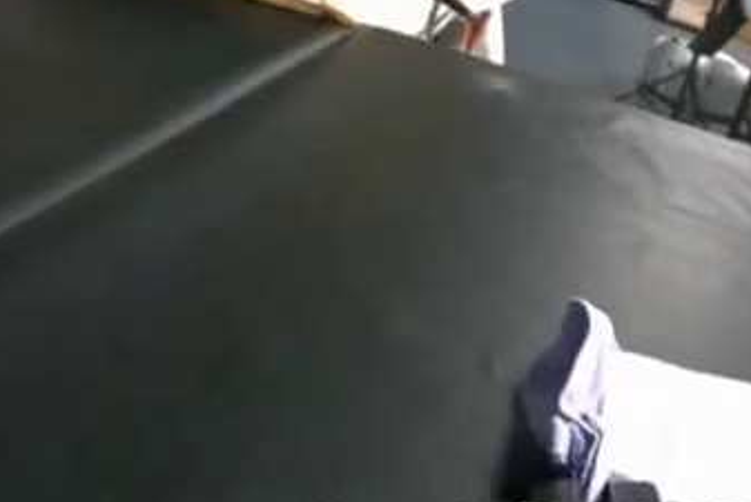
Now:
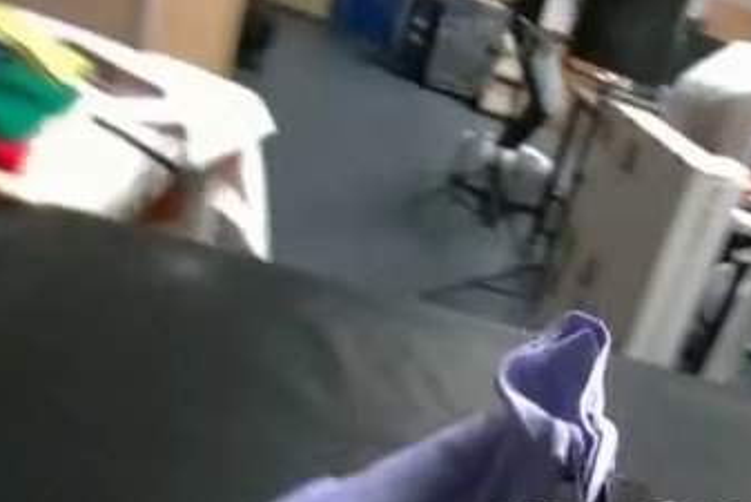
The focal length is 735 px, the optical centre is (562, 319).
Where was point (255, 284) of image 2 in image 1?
[567, 105]
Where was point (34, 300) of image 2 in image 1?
[384, 96]
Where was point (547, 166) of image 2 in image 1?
[744, 74]
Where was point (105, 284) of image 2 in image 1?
[438, 90]
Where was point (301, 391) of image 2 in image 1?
[643, 198]
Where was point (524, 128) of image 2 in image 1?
[724, 32]
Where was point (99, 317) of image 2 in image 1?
[442, 116]
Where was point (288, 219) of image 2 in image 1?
hidden
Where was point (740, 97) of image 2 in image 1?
out of view
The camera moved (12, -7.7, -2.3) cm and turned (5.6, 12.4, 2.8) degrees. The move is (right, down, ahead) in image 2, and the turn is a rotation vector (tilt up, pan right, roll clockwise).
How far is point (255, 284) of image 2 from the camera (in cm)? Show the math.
In image 1: (567, 105)
Lens distortion: small
Without the rotation = (567, 105) rotated by (-5.6, -12.4, -2.8) degrees = (399, 181)
Disparity in x = 399 - 255 = 144 px
Pixels from centre = 399 - 562 = -163 px
Depth = (focal length * move right - pixels from centre * move ahead) / disparity = (735 * 12 - (-163) * (-2.3)) / 144 = (8820 - 374.9) / 144 = 8445.1 / 144 = 58.6 cm
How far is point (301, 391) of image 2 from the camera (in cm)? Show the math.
In image 1: (643, 198)
Lens distortion: small
Without the rotation = (643, 198) rotated by (-5.6, -12.4, -2.8) degrees = (479, 271)
Disparity in x = 479 - 301 = 178 px
Pixels from centre = 479 - 562 = -83 px
Depth = (focal length * move right - pixels from centre * move ahead) / disparity = (735 * 12 - (-83) * (-2.3)) / 178 = (8820 - 190.9) / 178 = 8629.1 / 178 = 48.5 cm
